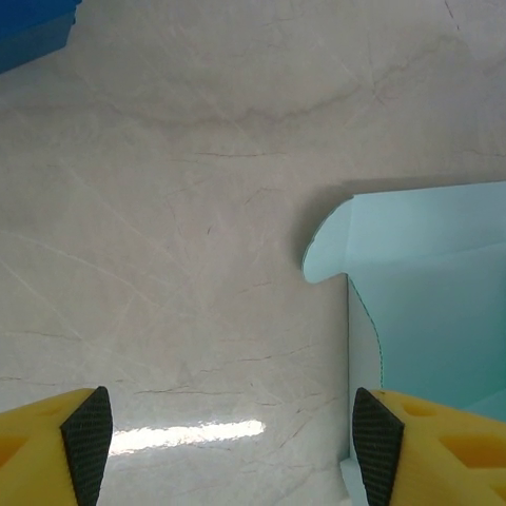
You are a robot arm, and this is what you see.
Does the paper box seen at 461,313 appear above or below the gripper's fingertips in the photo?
above
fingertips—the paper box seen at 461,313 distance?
0.21 m
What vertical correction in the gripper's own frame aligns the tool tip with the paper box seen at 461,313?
down 0.07 m
